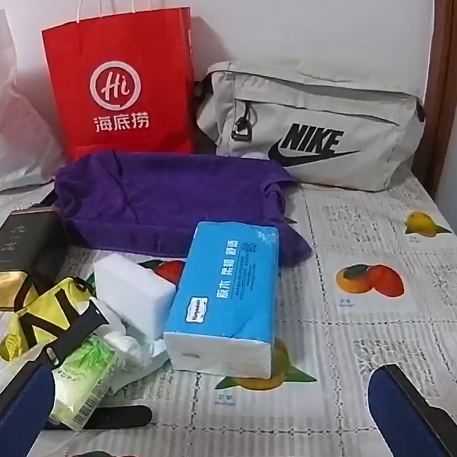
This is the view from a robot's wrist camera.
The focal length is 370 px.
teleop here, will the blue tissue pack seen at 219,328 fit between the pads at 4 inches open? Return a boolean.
True
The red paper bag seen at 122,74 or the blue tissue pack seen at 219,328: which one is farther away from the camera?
The red paper bag is more distant.
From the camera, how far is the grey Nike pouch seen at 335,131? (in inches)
Around 20.1 inches.
